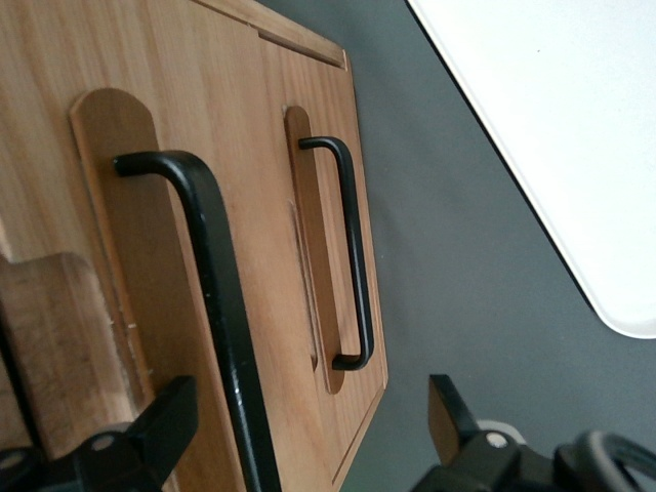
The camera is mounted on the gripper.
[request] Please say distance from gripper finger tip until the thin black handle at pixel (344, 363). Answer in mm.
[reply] 146 mm away.
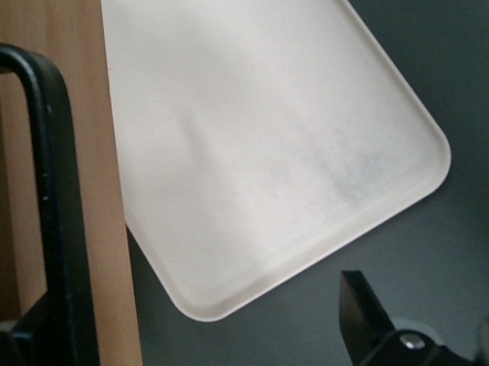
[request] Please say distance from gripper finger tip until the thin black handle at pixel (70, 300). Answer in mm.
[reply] 55 mm away.
